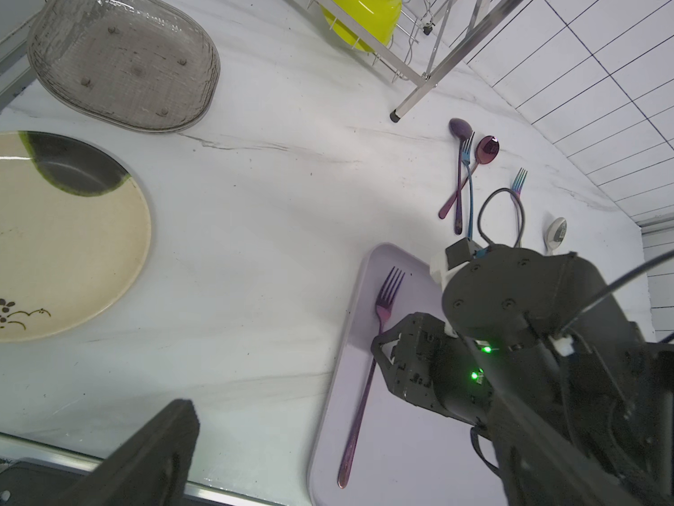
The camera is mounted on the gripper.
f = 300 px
> Does dragging the cream plate @ x=2, y=238 rightward take it away from the middle of the image?
no
> Which border of the image, right or left, is nearer to the cream plate @ x=2, y=238?
left
